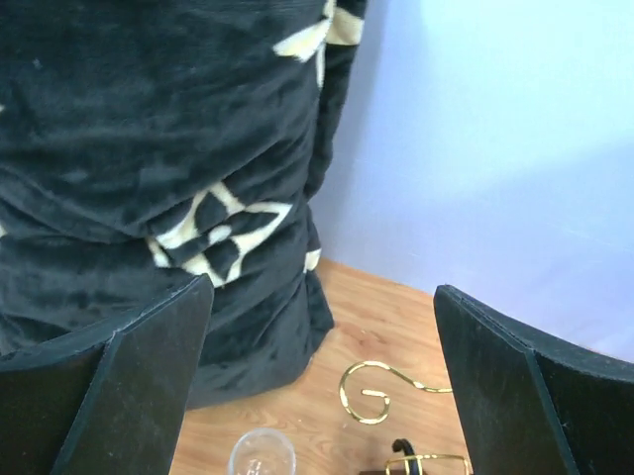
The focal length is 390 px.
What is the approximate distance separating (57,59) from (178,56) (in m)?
0.069

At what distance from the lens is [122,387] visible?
86 millimetres

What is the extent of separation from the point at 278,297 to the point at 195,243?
149 millimetres

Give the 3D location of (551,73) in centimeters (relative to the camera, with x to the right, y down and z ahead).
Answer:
(26.7, -19.6, 44.7)

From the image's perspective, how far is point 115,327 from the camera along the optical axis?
0.093 m

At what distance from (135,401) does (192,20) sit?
236 millimetres

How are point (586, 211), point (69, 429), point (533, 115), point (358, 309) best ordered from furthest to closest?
point (358, 309) → point (586, 211) → point (533, 115) → point (69, 429)

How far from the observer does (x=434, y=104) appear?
19.89 inches

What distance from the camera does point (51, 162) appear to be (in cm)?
25.7

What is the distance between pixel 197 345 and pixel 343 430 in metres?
0.474

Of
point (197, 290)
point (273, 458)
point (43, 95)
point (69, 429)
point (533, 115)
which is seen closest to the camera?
point (69, 429)

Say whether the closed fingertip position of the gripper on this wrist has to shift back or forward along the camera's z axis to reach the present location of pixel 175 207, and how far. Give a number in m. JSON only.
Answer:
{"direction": "forward", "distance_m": 0.140}

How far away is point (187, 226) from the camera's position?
29.9 cm

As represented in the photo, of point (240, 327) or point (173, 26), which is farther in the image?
point (240, 327)

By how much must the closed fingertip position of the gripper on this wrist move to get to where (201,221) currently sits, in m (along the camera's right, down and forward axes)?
(-0.096, -0.034, 0.157)

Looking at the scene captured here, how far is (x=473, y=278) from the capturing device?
0.695 metres

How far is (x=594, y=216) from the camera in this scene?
1.809 feet

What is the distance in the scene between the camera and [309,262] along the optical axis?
1.737ft

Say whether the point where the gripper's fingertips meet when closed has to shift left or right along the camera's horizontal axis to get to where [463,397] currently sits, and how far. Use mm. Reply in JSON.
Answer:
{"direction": "right", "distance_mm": 44}

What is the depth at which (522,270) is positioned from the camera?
653 mm

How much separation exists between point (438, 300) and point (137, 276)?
0.246 meters

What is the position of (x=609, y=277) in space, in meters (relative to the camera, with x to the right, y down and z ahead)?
(0.462, 0.059, 0.616)

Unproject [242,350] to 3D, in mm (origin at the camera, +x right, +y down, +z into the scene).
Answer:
(-86, 117, 412)

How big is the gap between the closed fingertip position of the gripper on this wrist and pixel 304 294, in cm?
36.8

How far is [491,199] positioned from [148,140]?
48.8 centimetres

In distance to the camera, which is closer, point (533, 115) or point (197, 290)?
point (197, 290)

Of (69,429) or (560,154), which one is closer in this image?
(69,429)
